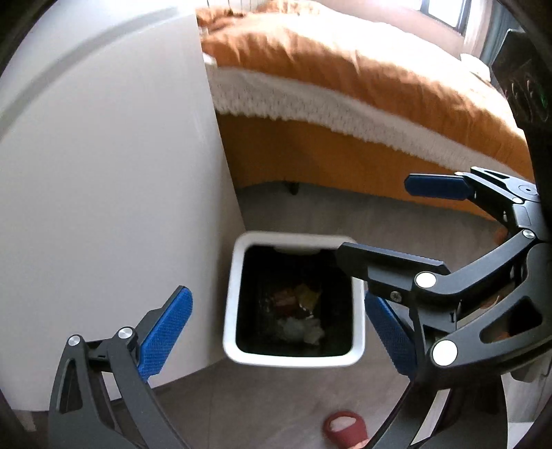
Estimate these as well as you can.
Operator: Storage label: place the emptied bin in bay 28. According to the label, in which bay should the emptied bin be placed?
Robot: The emptied bin should be placed in bay 28.
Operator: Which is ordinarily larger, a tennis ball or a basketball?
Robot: A basketball is ordinarily larger than a tennis ball.
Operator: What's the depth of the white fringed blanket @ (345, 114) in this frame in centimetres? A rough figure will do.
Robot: 34cm
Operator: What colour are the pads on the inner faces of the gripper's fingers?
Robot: The pads are blue.
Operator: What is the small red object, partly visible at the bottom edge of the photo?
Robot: It is a slipper.
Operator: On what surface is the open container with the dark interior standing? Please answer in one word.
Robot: Floor
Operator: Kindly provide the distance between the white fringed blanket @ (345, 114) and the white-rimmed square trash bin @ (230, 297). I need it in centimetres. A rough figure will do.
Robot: 37cm
